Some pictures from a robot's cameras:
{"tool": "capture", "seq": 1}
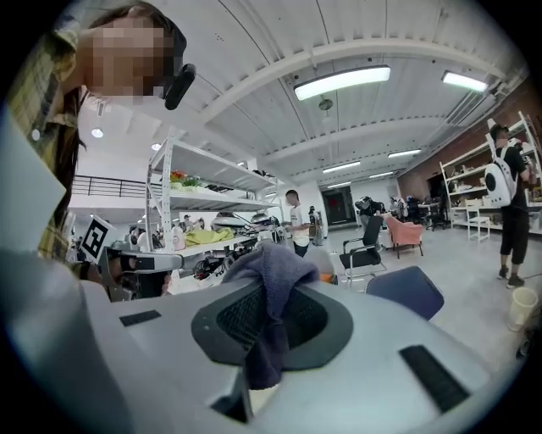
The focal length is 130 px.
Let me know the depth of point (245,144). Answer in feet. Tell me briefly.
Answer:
The depth is 8 ft.
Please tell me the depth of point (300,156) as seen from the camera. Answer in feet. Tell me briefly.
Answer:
Its depth is about 12 ft.
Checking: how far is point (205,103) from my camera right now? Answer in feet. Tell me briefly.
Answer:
I'd estimate 5 ft.
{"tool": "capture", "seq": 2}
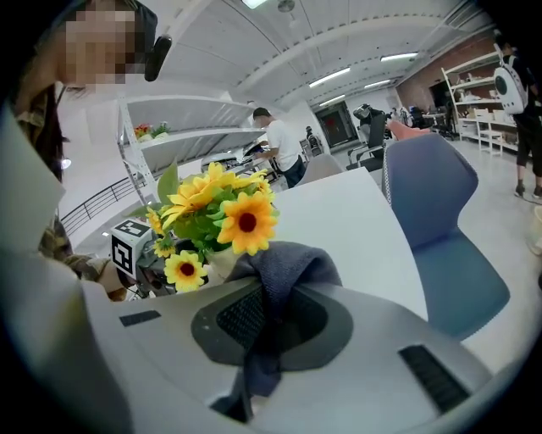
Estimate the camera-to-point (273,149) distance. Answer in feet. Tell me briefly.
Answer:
I'd estimate 5 ft.
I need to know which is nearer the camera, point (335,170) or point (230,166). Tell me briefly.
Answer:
Pretty sure it's point (335,170).
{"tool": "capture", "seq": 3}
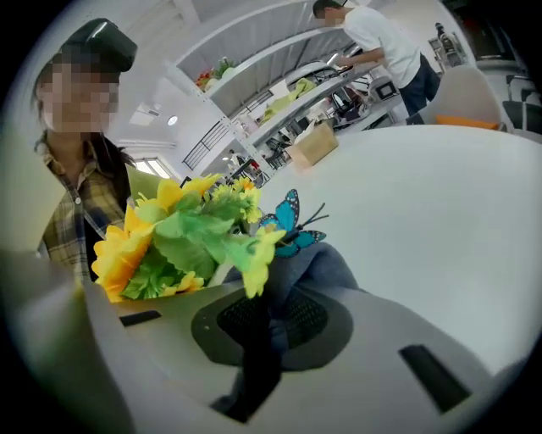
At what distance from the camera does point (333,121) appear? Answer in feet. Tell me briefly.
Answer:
Approximately 3 ft.
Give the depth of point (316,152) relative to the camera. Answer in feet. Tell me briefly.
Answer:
Depth: 1 ft.
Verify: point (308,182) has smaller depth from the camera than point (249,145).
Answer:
Yes
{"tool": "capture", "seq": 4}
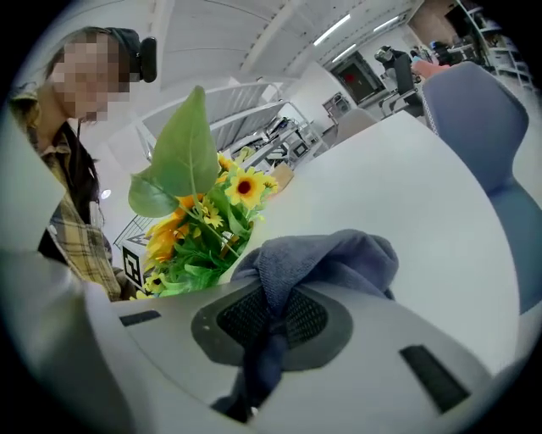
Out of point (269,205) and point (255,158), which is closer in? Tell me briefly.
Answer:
Point (269,205) is the nearer one.
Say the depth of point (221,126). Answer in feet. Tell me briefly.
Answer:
Estimated at 3 ft.
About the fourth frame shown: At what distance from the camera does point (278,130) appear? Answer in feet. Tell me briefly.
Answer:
Looks like 5 ft.
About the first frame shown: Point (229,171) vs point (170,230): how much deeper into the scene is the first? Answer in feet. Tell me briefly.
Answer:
By about 3 ft.
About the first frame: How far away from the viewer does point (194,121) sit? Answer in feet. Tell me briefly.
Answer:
Point (194,121) sits about 5 ft away.
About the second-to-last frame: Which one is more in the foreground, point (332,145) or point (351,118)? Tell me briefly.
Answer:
Point (332,145) is in front.
